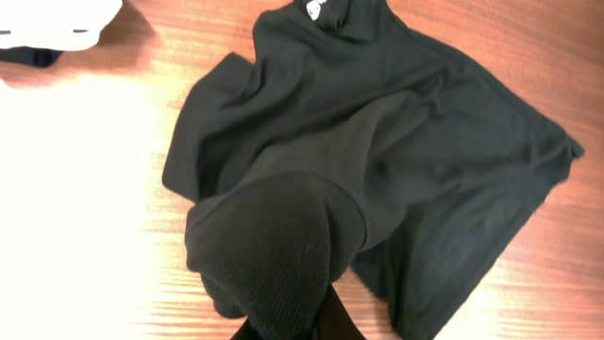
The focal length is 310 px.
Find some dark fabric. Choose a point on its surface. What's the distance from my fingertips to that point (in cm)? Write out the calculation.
Where the fingertips would meet: pixel (299, 279), depth ≈ 9.5 cm
Dark fabric: pixel (357, 146), depth ≈ 37.5 cm
Forward = object depth - fingertip depth = 37.5 - 9.5 = 28.0 cm
Right of the fingertips ≈ 6.7 cm
Down from the fingertips ≈ -6.3 cm
Total distance = √(forward² + right² + down²) = √(28.0² + 6.7² + (-6.3)²) = 29.5 cm
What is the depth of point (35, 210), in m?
0.286
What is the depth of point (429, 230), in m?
0.397
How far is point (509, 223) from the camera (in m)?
0.435
